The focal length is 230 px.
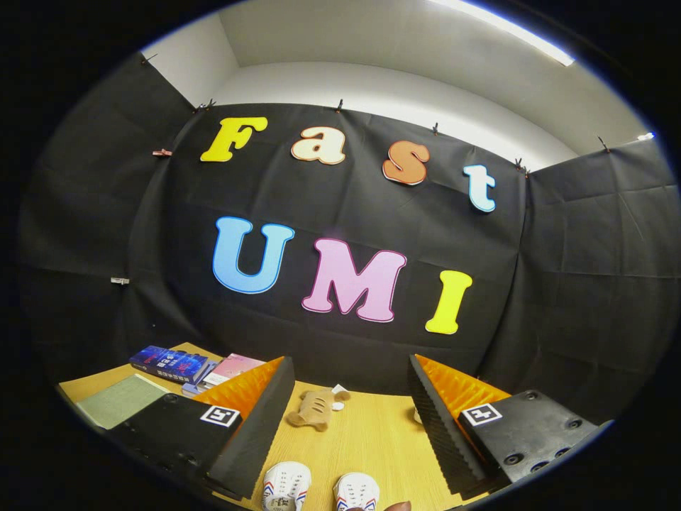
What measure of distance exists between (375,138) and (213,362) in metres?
1.233

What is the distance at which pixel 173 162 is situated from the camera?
948 mm

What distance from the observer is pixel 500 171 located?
0.908 m

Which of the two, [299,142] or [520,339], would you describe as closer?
[520,339]

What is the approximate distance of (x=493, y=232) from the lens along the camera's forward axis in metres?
0.870

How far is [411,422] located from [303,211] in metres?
0.947

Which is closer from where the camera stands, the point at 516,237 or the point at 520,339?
the point at 520,339

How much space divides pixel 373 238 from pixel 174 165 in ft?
3.854

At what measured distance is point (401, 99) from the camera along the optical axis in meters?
1.055

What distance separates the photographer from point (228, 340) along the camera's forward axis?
0.847m

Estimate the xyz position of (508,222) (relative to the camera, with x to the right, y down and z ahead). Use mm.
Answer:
(776, -188, 872)

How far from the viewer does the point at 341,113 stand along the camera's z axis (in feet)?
3.173

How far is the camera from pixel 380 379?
0.785 metres

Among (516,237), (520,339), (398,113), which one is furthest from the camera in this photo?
(398,113)

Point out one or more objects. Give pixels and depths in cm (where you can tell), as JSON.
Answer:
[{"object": "small tan stuffed toy", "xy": [314, 409], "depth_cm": 50.4}, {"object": "blue book", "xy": [168, 362]}, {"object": "pink book", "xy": [233, 367], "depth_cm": 59.7}, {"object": "table", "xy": [377, 433], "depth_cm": 45.0}]

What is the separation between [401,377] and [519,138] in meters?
1.751

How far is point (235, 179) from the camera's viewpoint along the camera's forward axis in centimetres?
93.5

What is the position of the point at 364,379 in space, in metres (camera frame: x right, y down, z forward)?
(0.086, 0.555, 0.788)
